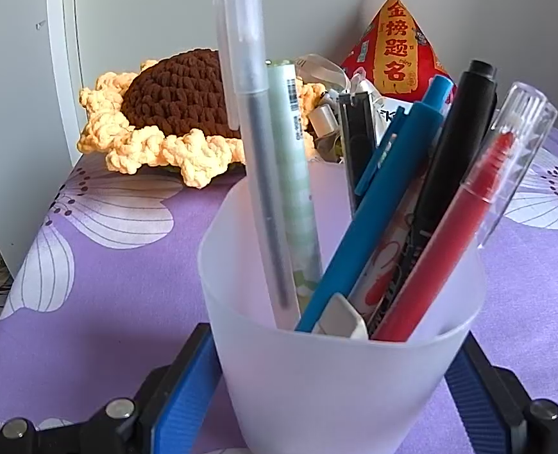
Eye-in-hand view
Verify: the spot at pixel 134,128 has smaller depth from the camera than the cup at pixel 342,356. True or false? false
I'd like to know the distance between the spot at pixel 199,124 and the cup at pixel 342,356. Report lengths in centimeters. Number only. 21.9
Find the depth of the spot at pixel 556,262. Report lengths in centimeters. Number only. 22.5
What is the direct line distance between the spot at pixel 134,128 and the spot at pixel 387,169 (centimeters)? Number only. 21.9
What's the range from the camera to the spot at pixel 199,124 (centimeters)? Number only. 25.9
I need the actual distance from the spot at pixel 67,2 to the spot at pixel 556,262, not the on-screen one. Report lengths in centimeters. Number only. 70.0
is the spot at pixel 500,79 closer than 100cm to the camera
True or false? true
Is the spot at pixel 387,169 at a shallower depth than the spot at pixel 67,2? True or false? true
